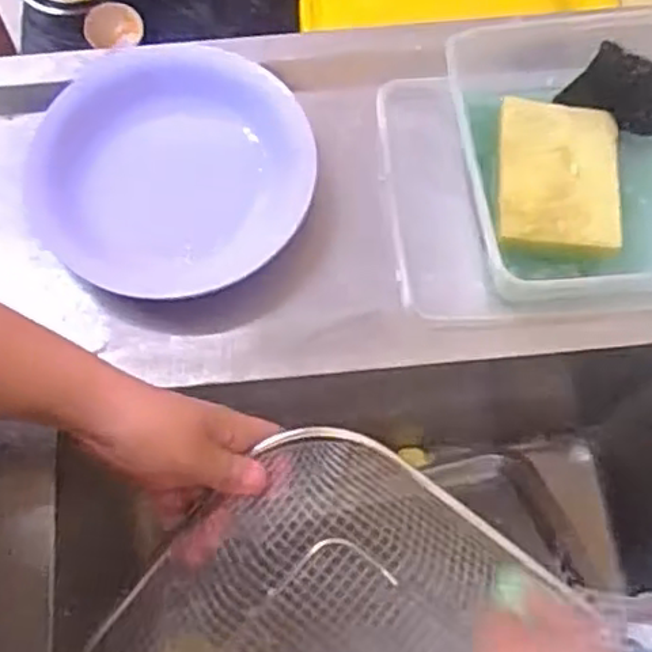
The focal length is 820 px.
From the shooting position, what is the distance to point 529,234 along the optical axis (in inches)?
21.22

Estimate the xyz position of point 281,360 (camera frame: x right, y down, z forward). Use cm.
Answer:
(-2.9, 2.2, 53.3)

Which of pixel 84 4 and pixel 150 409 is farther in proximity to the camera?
pixel 84 4

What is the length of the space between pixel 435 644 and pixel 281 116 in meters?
0.345

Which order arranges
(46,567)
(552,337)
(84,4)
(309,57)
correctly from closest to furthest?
(46,567) < (552,337) < (309,57) < (84,4)

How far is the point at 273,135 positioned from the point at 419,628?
1.064ft

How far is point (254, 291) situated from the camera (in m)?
0.549

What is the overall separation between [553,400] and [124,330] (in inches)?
13.53

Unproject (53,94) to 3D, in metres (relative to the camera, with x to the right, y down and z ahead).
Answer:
(-0.202, -0.172, 0.579)

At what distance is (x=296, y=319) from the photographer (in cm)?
54.1

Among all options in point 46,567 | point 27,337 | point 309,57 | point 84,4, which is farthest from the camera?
point 84,4

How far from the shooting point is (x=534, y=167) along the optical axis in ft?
1.818

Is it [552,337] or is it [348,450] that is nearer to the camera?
[348,450]

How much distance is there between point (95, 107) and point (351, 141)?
19.0 centimetres

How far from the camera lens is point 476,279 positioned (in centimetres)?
55.6

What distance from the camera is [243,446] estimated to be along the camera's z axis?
1.608 feet

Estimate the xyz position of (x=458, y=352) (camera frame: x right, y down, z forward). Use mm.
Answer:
(85, 16, 543)

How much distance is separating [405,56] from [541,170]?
5.37 inches

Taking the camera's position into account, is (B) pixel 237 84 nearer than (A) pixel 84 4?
Yes

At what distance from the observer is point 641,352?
1.871 ft

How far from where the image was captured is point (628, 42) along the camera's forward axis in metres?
0.571

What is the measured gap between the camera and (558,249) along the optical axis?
1.780ft

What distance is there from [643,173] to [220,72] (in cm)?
30.7
